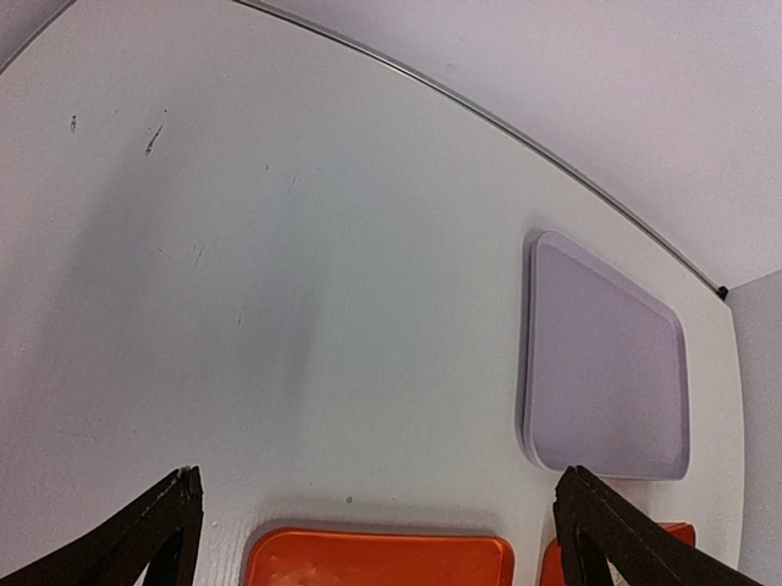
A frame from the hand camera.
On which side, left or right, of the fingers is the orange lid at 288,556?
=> left
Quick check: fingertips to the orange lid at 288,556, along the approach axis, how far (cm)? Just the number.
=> 4.9
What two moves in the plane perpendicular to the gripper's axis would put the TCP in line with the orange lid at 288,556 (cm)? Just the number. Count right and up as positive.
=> [-5.0, -13.1]
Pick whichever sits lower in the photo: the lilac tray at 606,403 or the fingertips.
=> the fingertips
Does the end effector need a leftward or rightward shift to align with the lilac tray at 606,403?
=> right
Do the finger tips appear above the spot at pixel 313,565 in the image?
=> yes
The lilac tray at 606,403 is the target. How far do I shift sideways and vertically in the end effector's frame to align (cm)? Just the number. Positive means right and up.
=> [21.8, -16.4]
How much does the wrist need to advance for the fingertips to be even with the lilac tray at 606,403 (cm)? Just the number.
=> 20.6
